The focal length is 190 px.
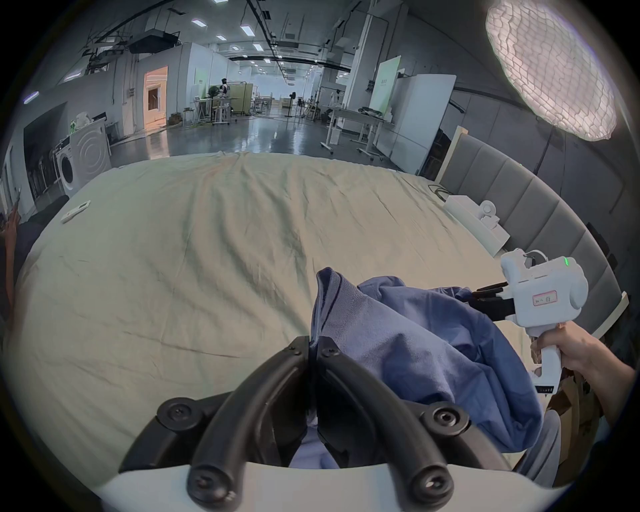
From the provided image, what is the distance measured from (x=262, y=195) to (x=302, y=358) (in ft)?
1.38

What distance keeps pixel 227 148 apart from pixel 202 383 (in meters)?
3.08

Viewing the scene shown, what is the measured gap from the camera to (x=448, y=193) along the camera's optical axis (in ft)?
2.76

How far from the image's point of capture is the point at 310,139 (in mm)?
3279

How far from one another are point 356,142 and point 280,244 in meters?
4.52

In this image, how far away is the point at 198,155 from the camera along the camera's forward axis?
1.983 ft

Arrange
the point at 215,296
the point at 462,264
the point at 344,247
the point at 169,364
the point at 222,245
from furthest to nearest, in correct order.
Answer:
the point at 462,264 → the point at 344,247 → the point at 222,245 → the point at 215,296 → the point at 169,364

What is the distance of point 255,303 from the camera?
234 millimetres

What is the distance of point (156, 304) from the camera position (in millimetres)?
190

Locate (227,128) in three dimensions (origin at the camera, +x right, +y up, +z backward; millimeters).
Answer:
(-2118, 2941, -3363)

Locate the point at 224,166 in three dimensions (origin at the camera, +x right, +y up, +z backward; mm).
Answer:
(-322, 305, -539)

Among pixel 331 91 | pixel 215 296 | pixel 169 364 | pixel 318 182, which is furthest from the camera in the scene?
pixel 331 91

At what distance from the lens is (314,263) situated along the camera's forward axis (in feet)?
1.00

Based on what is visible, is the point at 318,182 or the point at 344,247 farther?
the point at 318,182

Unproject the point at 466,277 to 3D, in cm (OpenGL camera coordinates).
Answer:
(35.5, -5.1, -36.7)

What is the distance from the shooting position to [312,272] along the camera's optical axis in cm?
29.1

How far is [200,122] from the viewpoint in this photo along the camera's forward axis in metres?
3.86

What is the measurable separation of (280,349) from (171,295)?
16.9 centimetres

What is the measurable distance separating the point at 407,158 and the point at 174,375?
335.5 centimetres

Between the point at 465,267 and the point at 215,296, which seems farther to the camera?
the point at 465,267

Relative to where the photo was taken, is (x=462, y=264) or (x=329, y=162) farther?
(x=329, y=162)

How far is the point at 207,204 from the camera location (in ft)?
1.20

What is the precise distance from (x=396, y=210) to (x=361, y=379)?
53.4cm
